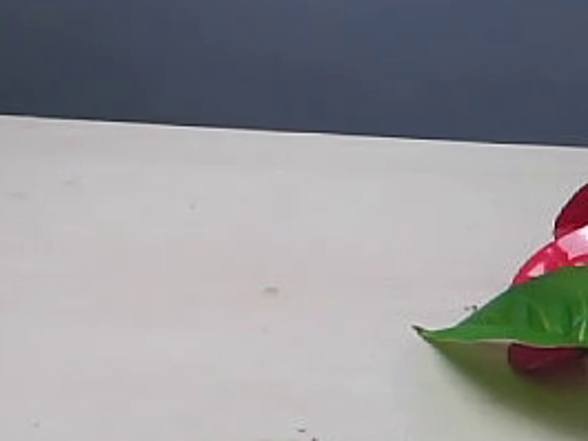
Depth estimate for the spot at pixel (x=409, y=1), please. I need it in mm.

The camera is 832 millimeters from the spot at pixel (x=409, y=1).

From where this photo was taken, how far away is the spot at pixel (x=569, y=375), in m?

0.483 meters, roughly.

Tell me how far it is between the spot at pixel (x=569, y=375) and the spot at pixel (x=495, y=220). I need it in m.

The distance is about 0.147 meters.

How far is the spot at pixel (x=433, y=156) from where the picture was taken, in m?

0.686 meters.

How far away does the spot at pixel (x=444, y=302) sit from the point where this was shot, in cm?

About 53.2 centimeters from the camera.

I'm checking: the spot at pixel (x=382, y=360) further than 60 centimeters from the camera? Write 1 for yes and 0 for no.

0

